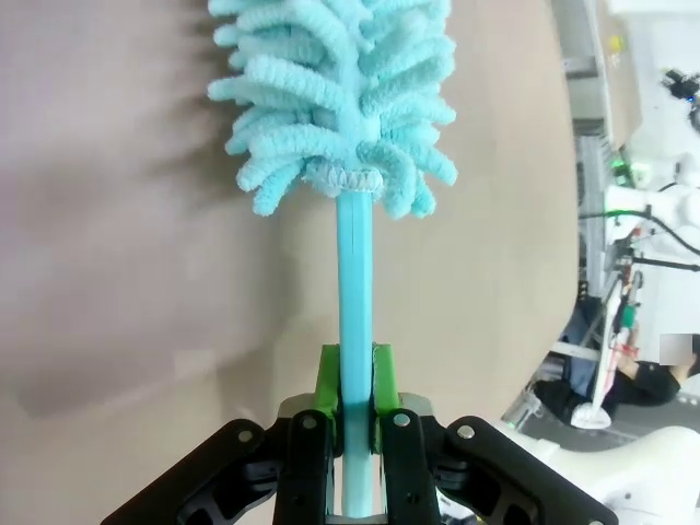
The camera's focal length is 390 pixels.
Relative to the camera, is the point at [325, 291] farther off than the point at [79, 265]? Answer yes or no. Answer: yes
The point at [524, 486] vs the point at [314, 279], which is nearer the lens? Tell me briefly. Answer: The point at [524, 486], I think.
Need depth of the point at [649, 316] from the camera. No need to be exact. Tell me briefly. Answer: Maybe 2100 mm.
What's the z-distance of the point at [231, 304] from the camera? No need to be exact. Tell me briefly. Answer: Estimated at 144 mm.
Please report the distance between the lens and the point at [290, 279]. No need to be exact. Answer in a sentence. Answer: The point at [290, 279] sits about 162 mm away.
